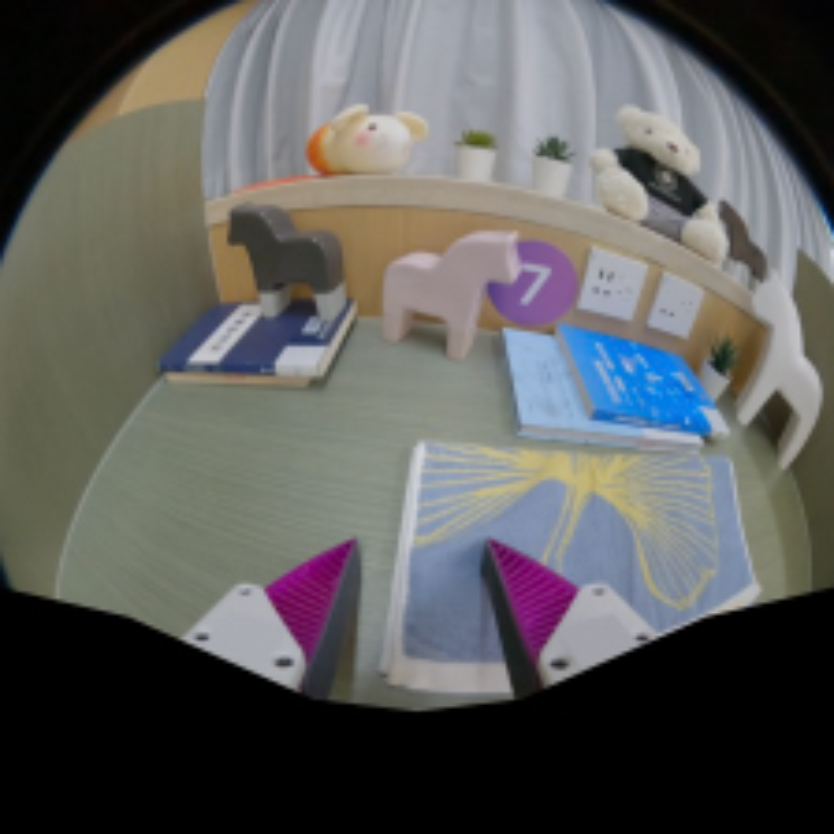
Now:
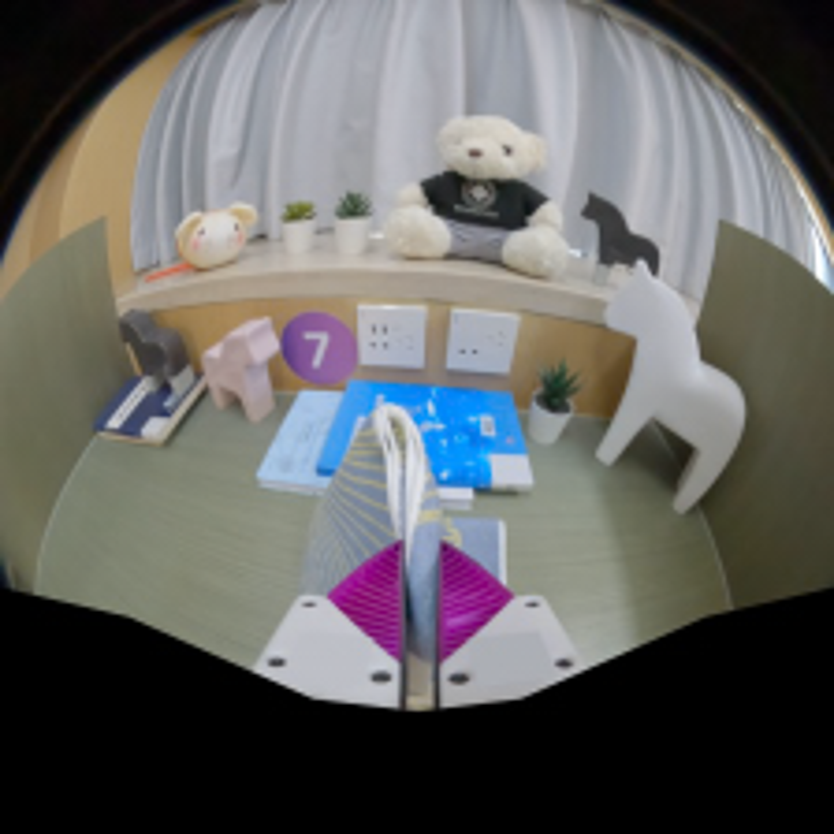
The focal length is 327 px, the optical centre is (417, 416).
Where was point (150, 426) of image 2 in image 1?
[289, 357]
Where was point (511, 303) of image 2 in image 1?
[698, 278]
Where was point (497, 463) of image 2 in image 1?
[708, 414]
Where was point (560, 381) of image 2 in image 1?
[725, 351]
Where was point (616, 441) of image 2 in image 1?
[752, 406]
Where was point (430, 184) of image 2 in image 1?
[621, 156]
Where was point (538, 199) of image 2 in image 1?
[701, 196]
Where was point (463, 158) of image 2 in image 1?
[664, 148]
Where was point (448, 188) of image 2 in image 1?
[642, 165]
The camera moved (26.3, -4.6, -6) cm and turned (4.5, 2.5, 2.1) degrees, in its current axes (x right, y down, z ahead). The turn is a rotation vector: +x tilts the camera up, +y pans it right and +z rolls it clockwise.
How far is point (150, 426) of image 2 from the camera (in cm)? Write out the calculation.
In image 1: (289, 357)
Lens distortion: too large to triangulate
Depth by eye ≈ 36.7 cm
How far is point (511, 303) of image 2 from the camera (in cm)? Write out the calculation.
In image 1: (698, 278)
Lens distortion: too large to triangulate
Depth by eye ≈ 38.2 cm
